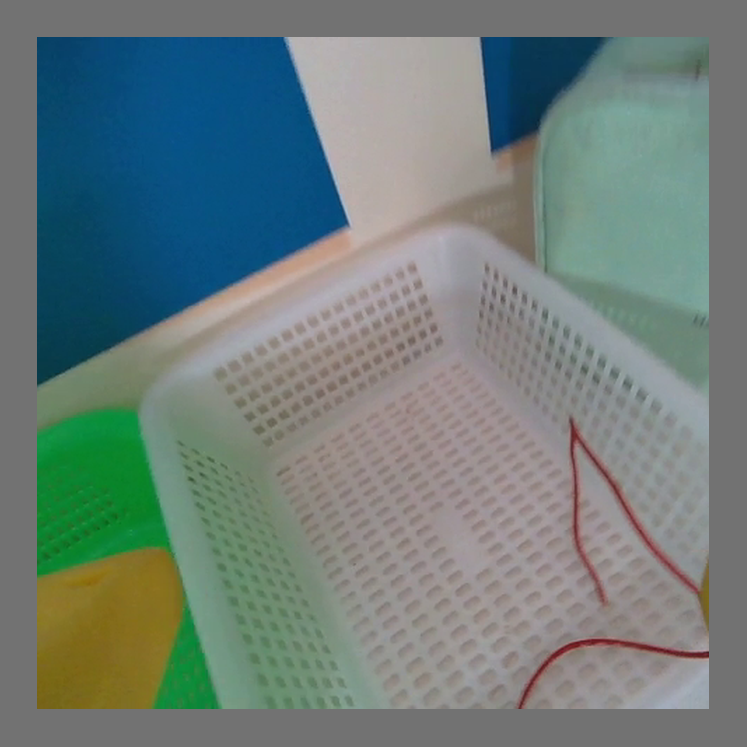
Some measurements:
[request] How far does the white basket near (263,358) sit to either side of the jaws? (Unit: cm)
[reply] From here, 12.1 cm to the left.
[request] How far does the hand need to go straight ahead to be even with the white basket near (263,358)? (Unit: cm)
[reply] About 28.2 cm, forward only.
